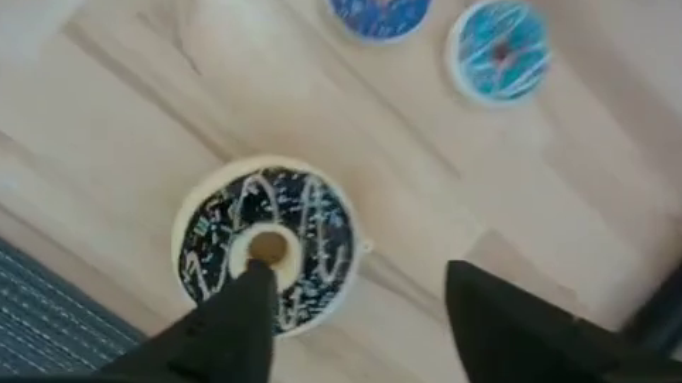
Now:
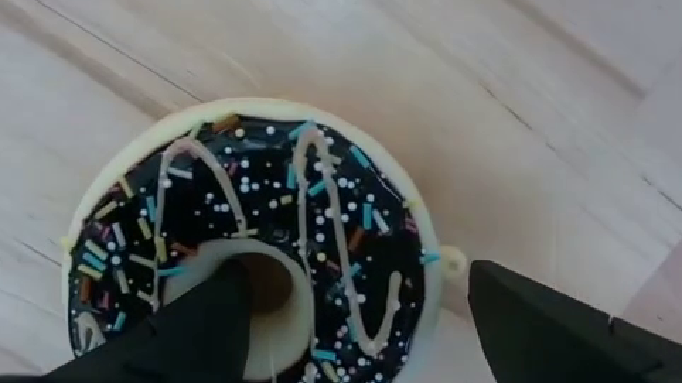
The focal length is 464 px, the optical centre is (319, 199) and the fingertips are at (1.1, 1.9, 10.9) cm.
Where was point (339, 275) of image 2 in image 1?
[316, 245]
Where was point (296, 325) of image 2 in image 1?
[291, 267]
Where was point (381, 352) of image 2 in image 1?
[332, 282]
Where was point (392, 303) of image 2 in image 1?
[338, 259]
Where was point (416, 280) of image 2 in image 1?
[349, 249]
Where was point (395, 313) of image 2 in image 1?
[339, 263]
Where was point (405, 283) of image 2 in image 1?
[345, 250]
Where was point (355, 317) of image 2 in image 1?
[322, 264]
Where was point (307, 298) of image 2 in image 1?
[299, 255]
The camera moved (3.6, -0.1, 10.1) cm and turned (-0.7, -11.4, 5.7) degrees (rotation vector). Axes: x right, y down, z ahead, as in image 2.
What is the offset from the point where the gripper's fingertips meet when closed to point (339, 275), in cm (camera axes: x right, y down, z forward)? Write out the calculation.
Match in image 1: (316, 245)
Lens distortion: small
With the camera's turn undone = (316, 245) rotated by (0.7, 11.4, -5.7) degrees = (414, 236)
Shift in x = 414 - 339 = 75 px
Pixels from centre = 414 - 319 = 95 px
Depth = (focal length * move right - pixels from centre * move ahead) / shift = (464 * 3.6 - 95 * 10.1) / 75 = (1670.4 - 959.5) / 75 = 710.9 / 75 = 9.5 cm
Right of the camera = (x - centre x) * depth / focal length = (339 - 319) * 9.5 / 464 = 0.4 cm
Down from the camera = (y - centre y) * depth / focal length = (275 - 199) * 9.5 / 464 = 1.6 cm
From the fingertips = (right, down, depth) - fingertips = (0.4, 1.6, 9.5) - (1.1, 1.9, 10.9) = (-0.7, -0.3, -1.4) cm
Would closing now pinch that exact spot? yes
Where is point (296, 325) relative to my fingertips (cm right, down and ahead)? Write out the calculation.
Match in image 1: (291, 267)
Lens distortion: small
With the camera's turn undone = (291, 267) rotated by (0.7, 11.4, -5.7) degrees = (390, 260)
Shift in x = 390 - 296 = 94 px
Pixels from centre = 390 - 319 = 71 px
Depth = (focal length * move right - pixels from centre * move ahead) / shift = (464 * 3.6 - 71 * 10.1) / 94 = (1670.4 - 717.1) / 94 = 953.3 / 94 = 10.1 cm
Right of the camera = (x - centre x) * depth / focal length = (296 - 319) * 10.1 / 464 = -0.5 cm
Down from the camera = (y - centre y) * depth / focal length = (325 - 199) * 10.1 / 464 = 2.7 cm
From the fingertips = (right, down, depth) - fingertips = (-0.5, 2.7, 10.1) - (1.1, 1.9, 10.9) = (-1.6, 0.8, -0.8) cm
Would closing now pinch that exact spot? yes
